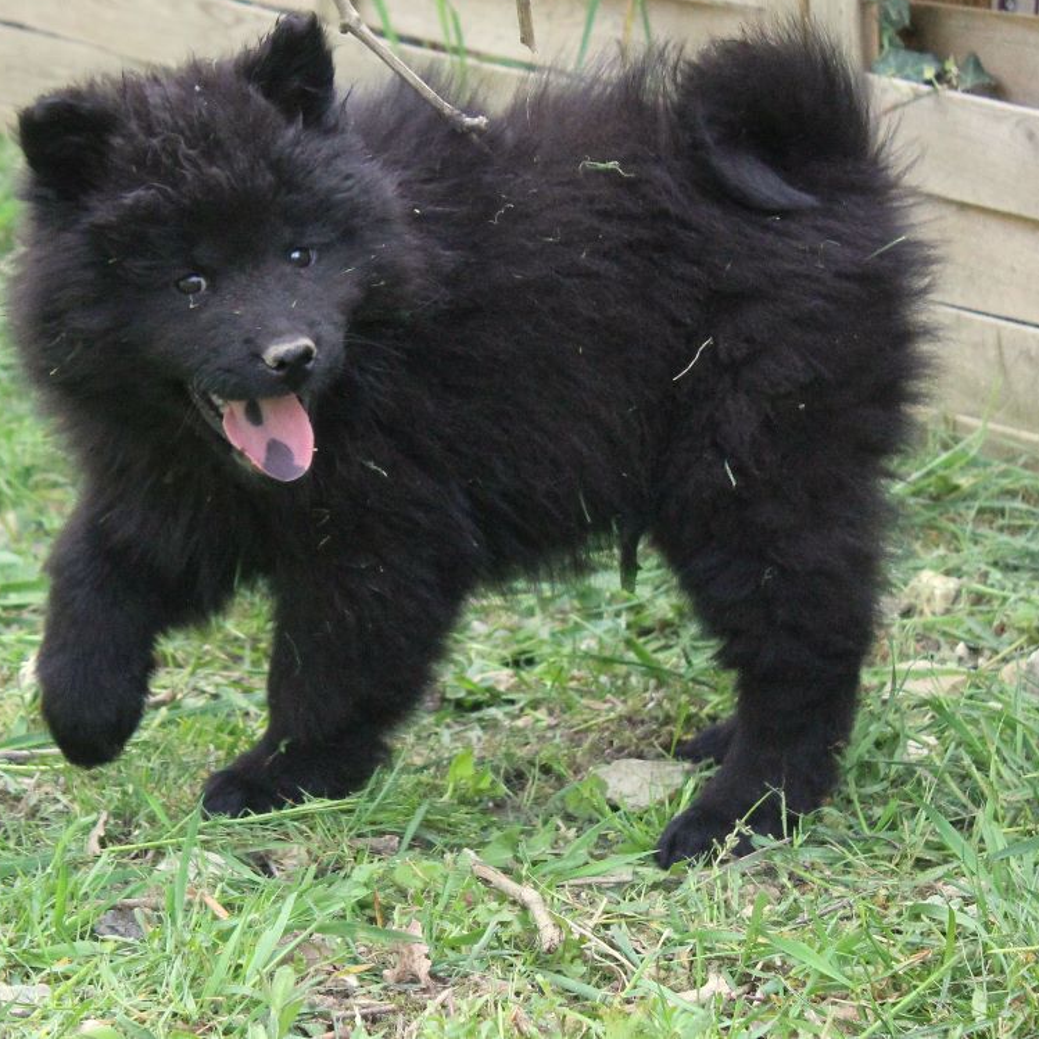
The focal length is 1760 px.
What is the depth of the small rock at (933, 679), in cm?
381.1
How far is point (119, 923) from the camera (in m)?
2.906
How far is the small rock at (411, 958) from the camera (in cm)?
278.3
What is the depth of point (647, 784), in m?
3.582
